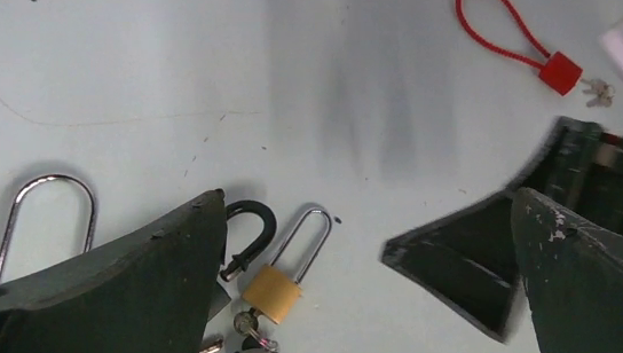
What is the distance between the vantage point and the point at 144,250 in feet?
0.338

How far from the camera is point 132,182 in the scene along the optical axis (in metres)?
0.329

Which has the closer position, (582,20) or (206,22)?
(206,22)

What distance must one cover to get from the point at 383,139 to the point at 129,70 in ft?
0.610

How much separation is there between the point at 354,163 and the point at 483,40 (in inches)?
6.96

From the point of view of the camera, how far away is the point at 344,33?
1.296 feet

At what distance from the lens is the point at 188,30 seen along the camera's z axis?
0.362 metres

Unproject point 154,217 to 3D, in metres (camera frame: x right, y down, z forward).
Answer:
(-0.098, 0.025, 0.327)

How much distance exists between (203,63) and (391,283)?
8.14 inches

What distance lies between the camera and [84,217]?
317mm

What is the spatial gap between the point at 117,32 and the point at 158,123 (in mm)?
71

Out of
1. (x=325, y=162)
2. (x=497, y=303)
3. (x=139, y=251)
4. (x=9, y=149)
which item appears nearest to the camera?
(x=139, y=251)

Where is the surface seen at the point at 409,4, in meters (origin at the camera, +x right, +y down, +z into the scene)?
(0.086, -0.152, 0.419)

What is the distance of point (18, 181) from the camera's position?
31.3 cm

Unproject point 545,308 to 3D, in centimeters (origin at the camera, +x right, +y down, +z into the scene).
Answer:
(5.7, 3.2, 11.6)

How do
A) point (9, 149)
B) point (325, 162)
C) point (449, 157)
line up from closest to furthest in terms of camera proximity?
point (9, 149) → point (325, 162) → point (449, 157)

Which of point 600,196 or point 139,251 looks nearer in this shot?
point 139,251

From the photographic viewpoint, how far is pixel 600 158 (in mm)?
188

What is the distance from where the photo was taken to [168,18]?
0.360m

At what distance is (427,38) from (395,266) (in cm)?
23.7

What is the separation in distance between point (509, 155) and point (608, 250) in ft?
1.112

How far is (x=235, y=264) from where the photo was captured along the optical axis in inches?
12.40
